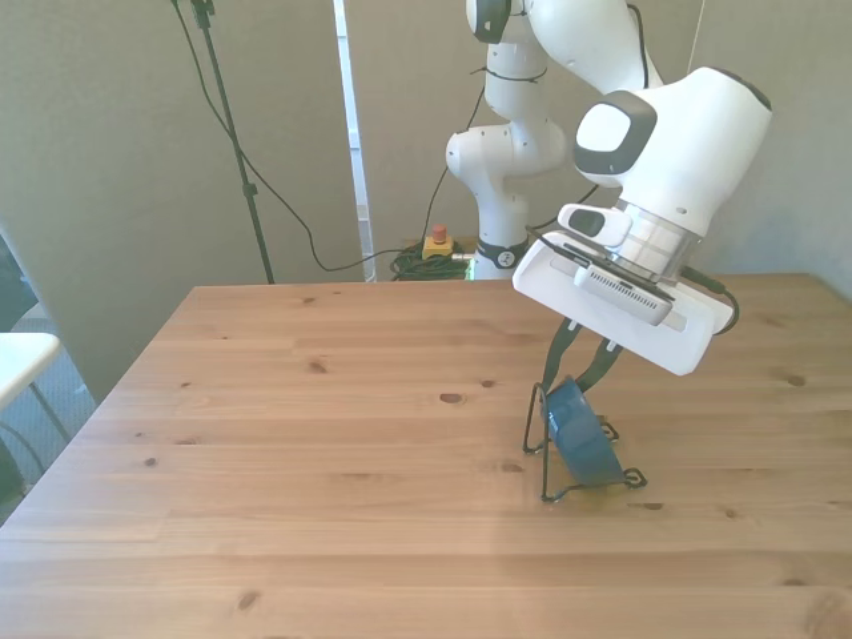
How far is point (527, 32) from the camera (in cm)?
78.4
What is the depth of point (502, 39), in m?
0.800
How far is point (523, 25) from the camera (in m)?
0.773
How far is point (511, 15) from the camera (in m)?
0.759
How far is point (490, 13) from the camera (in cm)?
75.6
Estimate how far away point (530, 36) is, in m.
0.793
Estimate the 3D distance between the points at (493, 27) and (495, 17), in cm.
1.6
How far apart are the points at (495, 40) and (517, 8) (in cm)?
6.2
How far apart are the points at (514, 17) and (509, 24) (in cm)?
1.2
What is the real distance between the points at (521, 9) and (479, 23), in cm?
6.4
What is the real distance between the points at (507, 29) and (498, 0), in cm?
4.8
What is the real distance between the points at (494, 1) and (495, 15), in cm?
1.7
